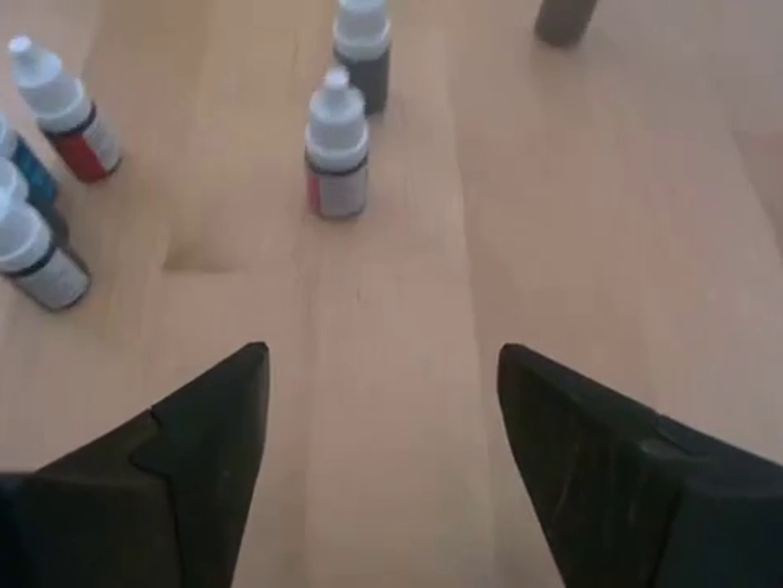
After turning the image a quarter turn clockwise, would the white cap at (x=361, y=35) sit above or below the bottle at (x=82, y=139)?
Below.
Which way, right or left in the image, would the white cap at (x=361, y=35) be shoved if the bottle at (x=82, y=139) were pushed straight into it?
Right.
